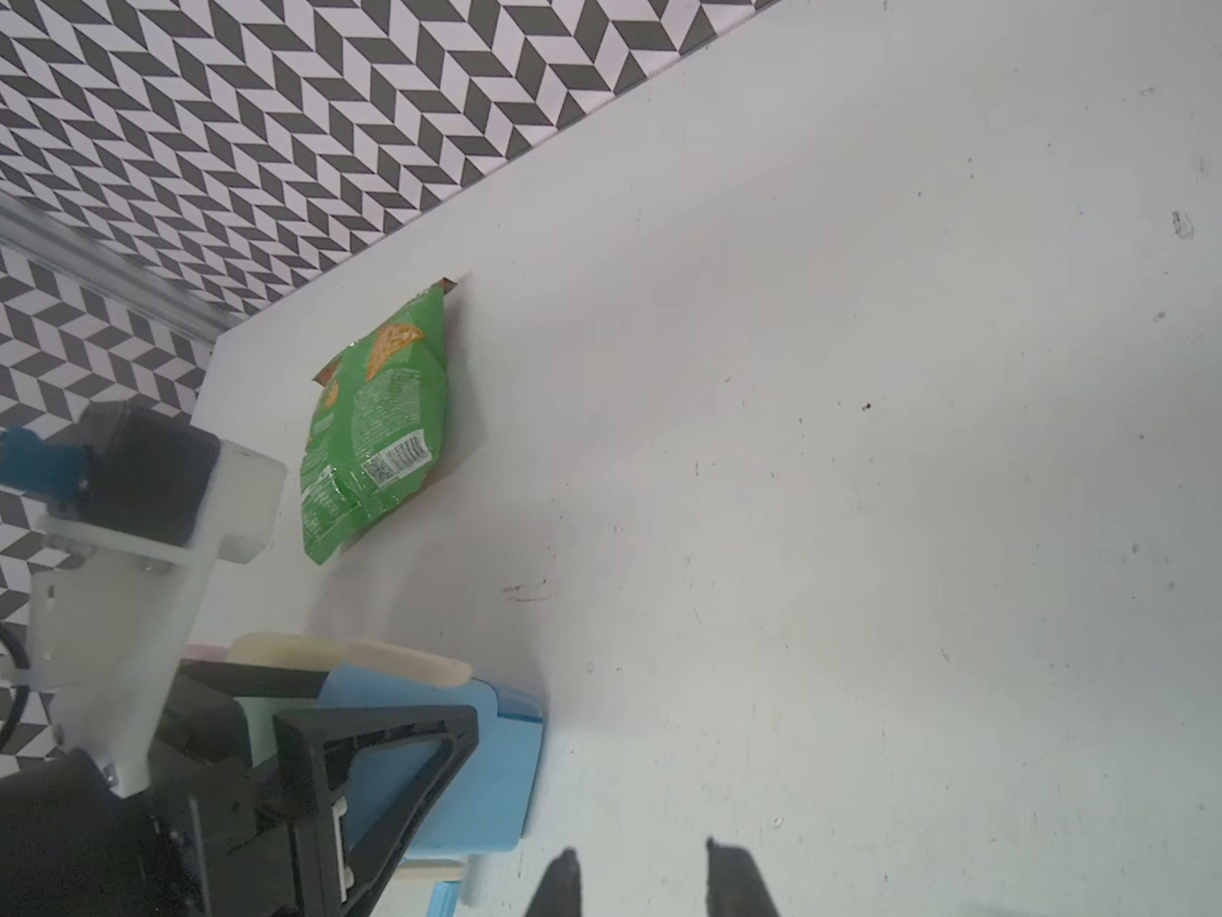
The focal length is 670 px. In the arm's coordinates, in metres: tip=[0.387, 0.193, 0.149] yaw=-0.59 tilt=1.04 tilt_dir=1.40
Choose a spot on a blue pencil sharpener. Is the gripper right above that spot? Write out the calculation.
Blue pencil sharpener: at (479, 774)
Spot straight below the gripper: (883, 861)
Offset right in the image ≈ -0.133 m
Offset up in the image ≈ 0.024 m
Image right, in the arm's axes = (cos(yaw), sin(yaw)) = (cos(-0.59), sin(-0.59)) = (0.831, -0.556)
Image up, in the arm's axes = (-sin(yaw), cos(yaw)) = (0.556, 0.831)
Move = offset right × image right + offset up × image up = -0.133 × (0.831, -0.556) + 0.024 × (0.556, 0.831) = (-0.097, 0.094) m
Target = tip + move = (0.387, 0.193) + (-0.097, 0.094) = (0.290, 0.287) m
Distance to move = √((-0.097)² + 0.094²) = 0.135 m
Lined up (within 0.02 m)? 0.135 ≥ 0.02, so no
